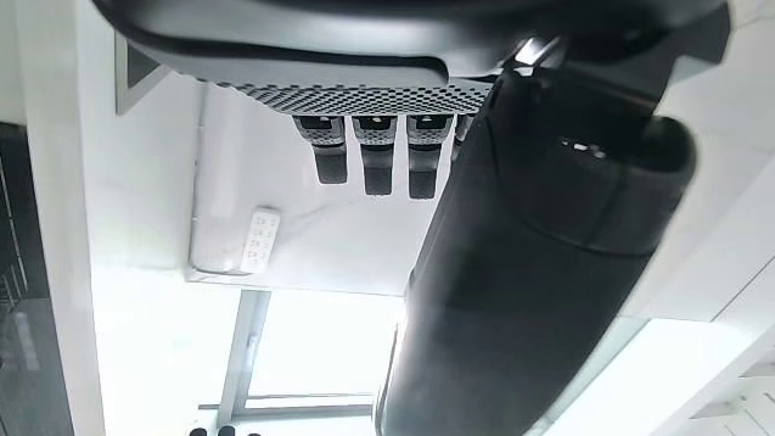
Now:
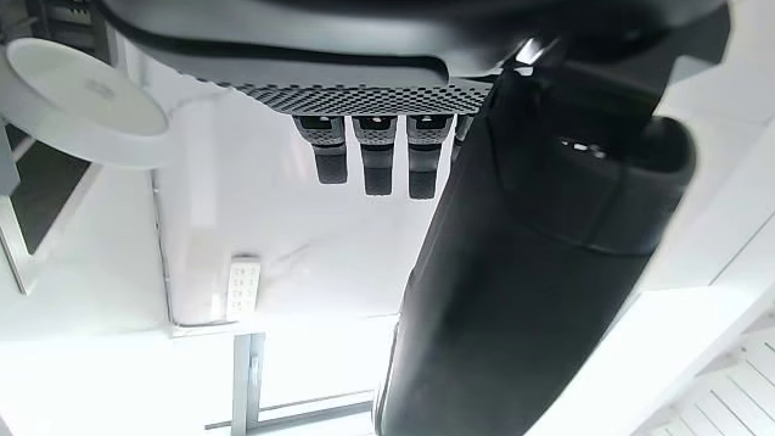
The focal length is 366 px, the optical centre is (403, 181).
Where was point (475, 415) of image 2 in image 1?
on the gripper
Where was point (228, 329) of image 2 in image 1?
[239, 281]
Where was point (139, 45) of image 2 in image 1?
on the gripper
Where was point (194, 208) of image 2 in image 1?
[230, 154]
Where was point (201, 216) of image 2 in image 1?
[235, 162]
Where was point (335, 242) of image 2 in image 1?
[348, 212]
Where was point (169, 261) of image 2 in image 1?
[199, 201]
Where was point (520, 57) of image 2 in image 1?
on the gripper
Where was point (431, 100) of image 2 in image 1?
on the gripper
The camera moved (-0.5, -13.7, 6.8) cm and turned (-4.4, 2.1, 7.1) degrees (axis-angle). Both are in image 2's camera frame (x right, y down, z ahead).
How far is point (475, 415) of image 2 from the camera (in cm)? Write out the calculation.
In image 1: it moves with the camera, so can't triangulate
Depth by eye ≈ 7.7 cm
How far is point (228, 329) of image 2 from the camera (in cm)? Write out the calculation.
In image 1: (239, 281)
Lens distortion: small
Corrected for the turn = (239, 281) rotated by (4.4, -2.1, -7.1) degrees = (238, 273)
Shift in y = 273 - 329 = -56 px
Pixels from centre = 273 - 181 = 92 px
Depth = (focal length · move down - pixels from centre · move ahead) / shift = (366 · (-13.7) - 92 · 6.8) / (-56) = (-5014.2 - 625.6) / (-56) = -5639.8 / (-56) = 100.7 cm
